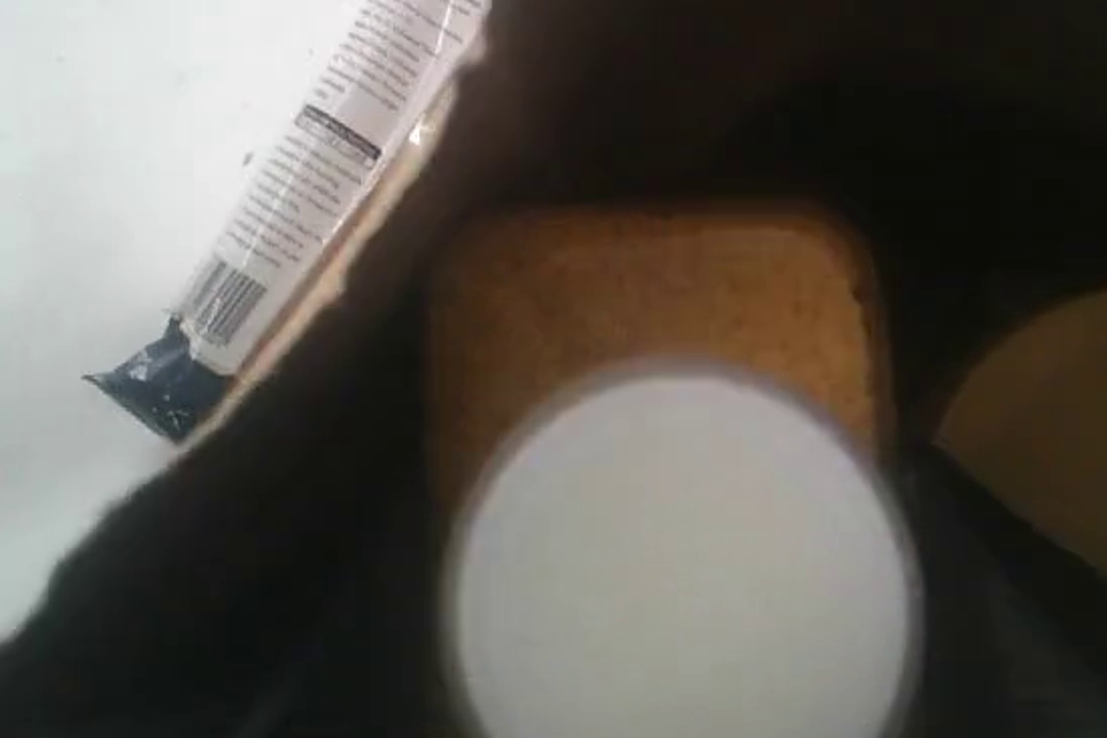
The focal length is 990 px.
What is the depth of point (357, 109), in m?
0.342
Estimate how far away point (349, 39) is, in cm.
34.9
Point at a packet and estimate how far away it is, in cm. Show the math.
Pixel: (424, 13)
Edge pixels: (309, 93), (394, 154)
Size in the image = √((394 − 309)² + (154 − 93)²) = 105 px
Physical size ≈ 3.7 cm
Distance from the camera = focal length × physical size / size in the image = 990 × 3.7 / 105 = 34.9 cm
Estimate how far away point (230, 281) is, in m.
0.325
